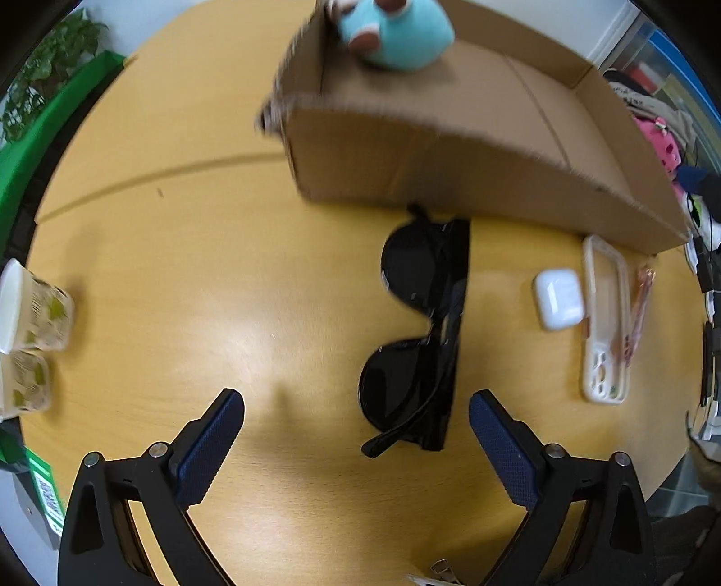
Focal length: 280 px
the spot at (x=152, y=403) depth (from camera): 0.14 meters
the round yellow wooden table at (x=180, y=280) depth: 0.15 meters
